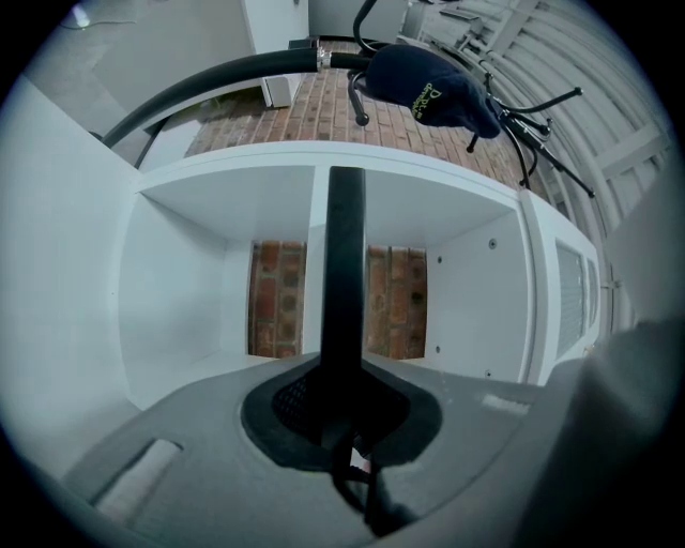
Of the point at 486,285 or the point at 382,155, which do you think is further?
the point at 486,285

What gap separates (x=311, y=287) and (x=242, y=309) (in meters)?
0.288

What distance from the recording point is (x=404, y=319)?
41.5cm

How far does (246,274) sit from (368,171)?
320 millimetres

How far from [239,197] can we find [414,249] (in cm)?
43.2

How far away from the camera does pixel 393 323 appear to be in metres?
0.412

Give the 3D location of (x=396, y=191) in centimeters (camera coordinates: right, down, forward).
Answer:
(5.8, -8.3, 14.7)

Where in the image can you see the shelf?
(181, 288)

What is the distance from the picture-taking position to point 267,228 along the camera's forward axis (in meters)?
0.264

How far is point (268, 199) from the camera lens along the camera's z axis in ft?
0.553

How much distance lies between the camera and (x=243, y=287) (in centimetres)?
32.3

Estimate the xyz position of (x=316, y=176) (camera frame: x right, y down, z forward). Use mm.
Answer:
(-18, -78, 117)

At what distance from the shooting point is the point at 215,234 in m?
0.285

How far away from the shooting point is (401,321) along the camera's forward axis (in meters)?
0.414

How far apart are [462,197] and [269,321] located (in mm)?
461

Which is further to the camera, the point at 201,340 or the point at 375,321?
the point at 375,321

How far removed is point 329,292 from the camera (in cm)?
8.5

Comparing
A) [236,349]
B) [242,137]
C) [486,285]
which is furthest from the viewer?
[242,137]
